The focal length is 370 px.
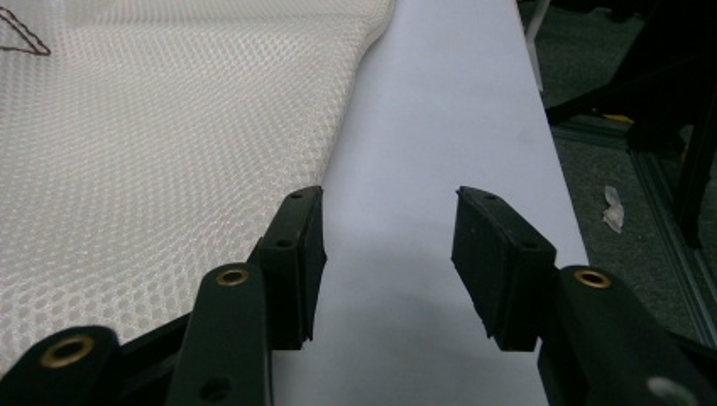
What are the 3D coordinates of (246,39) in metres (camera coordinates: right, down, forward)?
(-0.066, -0.098, 0.217)

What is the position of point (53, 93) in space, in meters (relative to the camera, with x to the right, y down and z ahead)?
(-0.154, -0.056, 0.184)

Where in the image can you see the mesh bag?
(153, 144)

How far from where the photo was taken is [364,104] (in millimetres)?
193

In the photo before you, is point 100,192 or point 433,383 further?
point 100,192

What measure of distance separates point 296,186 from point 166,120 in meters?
0.082

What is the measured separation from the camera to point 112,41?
0.210 m

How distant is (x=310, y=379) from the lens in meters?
0.113

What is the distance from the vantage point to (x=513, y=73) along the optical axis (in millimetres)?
218

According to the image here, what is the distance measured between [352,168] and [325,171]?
13 mm

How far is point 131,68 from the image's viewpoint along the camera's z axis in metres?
0.199

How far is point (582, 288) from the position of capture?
0.066 meters

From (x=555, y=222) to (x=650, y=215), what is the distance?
1277 millimetres

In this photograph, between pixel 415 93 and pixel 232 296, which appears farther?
pixel 415 93

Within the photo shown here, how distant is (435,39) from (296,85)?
0.102 m

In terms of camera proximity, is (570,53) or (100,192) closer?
(100,192)

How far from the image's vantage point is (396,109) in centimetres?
19.2

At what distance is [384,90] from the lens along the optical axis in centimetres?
20.1
